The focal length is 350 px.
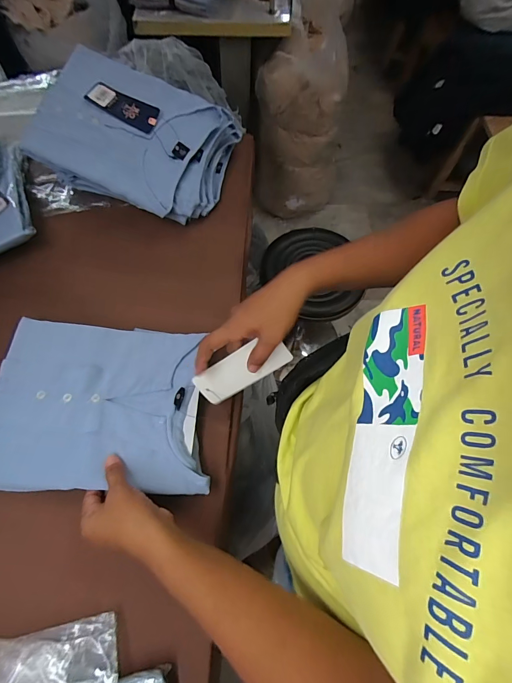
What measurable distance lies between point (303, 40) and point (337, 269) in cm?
136.2

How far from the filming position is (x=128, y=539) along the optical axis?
32.5 centimetres

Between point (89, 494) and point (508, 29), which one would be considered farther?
point (508, 29)

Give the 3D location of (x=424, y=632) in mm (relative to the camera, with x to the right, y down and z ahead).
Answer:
(66, 114, 135)

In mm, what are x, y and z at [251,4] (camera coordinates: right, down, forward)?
(-16, -1134, 1164)

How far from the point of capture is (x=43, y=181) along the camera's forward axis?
64.9 cm

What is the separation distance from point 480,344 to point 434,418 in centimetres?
4.4

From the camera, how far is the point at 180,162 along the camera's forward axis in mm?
580

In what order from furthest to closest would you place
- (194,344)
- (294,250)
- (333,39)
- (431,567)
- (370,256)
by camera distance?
(333,39)
(294,250)
(194,344)
(370,256)
(431,567)

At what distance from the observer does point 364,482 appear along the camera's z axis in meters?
0.188

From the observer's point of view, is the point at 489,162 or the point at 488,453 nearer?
the point at 488,453

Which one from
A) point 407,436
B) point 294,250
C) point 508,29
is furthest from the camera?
point 508,29

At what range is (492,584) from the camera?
0.125 metres

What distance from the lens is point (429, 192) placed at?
175.5 centimetres

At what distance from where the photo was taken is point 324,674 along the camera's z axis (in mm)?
242

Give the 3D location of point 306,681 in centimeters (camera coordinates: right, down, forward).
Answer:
(3.6, 23.9, 24.3)

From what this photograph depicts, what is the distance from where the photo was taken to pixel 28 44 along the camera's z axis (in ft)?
4.497

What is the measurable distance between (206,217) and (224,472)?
0.437 m

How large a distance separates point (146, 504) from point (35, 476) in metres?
0.151

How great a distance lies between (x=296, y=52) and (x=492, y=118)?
2.731 feet

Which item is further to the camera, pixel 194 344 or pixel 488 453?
pixel 194 344

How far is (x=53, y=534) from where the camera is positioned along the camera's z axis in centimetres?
40.8

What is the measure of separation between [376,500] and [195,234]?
538 millimetres
